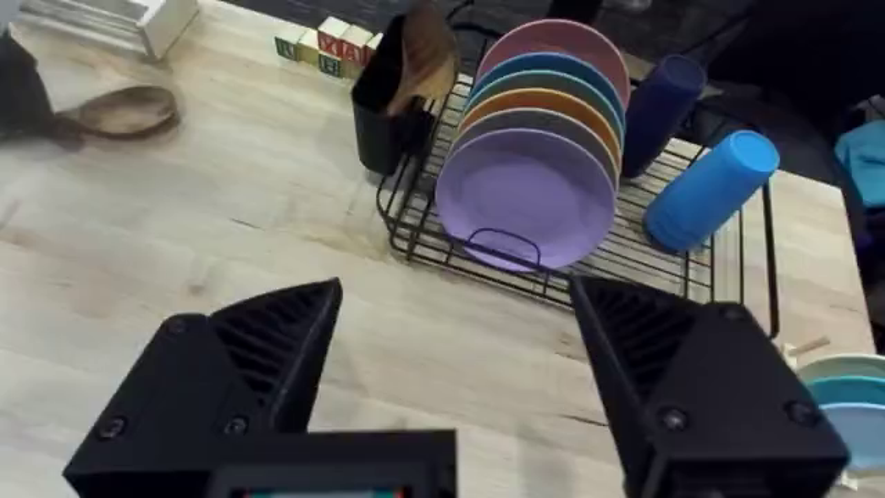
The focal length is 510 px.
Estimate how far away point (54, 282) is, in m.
0.476
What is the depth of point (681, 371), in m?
0.137
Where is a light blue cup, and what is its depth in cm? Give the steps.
Location: (708, 192)
Opposite edges: (658, 242), (763, 137)
Size in the image = √((763 - 658)² + (242 - 137)²) = 148 px
True size ≈ 15.4 cm
Distance = focal length × true size / size in the image = 510 × 15.4 / 148 = 53.1 cm
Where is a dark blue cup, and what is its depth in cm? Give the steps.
Location: (665, 96)
Opposite edges: (631, 100), (677, 131)
Size in the image = √((677 - 631)² + (131 - 100)²) = 55 px
True size ≈ 6.2 cm
Distance = focal length × true size / size in the image = 510 × 6.2 / 55 = 57.5 cm
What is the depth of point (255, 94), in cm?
62.4
